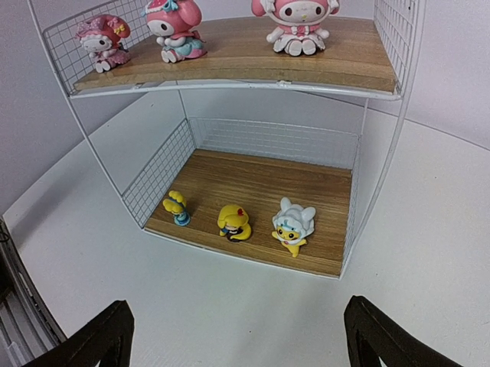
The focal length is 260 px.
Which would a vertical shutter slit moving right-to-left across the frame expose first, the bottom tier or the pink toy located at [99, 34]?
The bottom tier
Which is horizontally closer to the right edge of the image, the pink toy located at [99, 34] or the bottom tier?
The bottom tier
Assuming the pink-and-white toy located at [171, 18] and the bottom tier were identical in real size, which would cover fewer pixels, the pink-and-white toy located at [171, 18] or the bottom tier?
The bottom tier
